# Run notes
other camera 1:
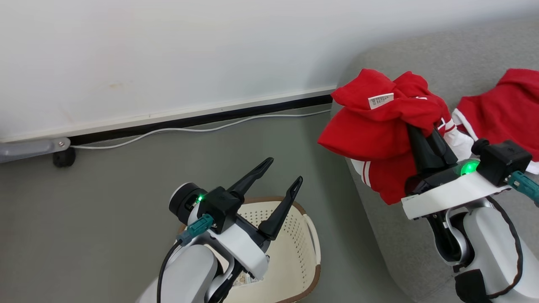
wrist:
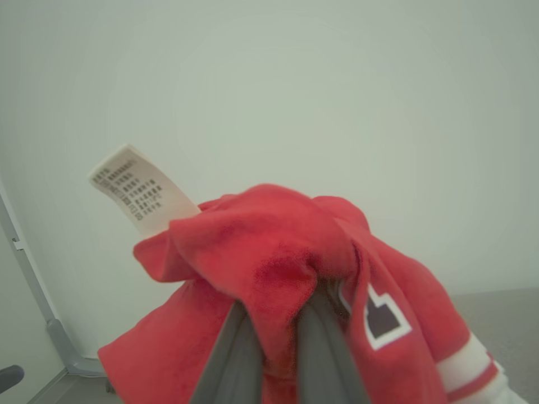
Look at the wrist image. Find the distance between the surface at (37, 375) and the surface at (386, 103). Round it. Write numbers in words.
forty-six inches
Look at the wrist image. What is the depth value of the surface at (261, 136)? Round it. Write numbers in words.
twenty-three inches
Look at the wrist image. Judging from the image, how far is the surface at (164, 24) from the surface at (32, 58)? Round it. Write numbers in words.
thirteen inches
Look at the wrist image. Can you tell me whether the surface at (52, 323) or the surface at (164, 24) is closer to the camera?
the surface at (164, 24)
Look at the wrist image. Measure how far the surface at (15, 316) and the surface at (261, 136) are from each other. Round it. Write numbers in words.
thirty-three inches
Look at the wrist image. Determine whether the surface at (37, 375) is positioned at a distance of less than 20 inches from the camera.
no
